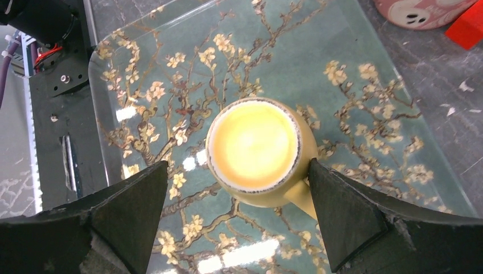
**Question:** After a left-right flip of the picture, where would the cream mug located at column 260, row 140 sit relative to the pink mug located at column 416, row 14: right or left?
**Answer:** right

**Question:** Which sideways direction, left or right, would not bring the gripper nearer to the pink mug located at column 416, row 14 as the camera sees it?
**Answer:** left

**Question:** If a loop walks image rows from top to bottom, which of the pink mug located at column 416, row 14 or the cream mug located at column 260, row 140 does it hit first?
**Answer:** the pink mug

